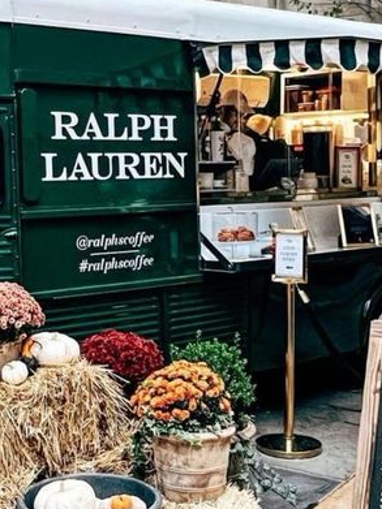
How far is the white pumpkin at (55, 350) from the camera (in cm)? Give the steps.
Edges: (21, 350), (80, 348)
True span ≈ 35.4 cm
Span in pixels = √((80 − 21)² + (350 − 348)²) = 59 px
Focal length ≈ 870 px
Distance from the camera = focal length × true span ÷ span in pixels = 870 × 35.4 ÷ 59 = 522.0 cm
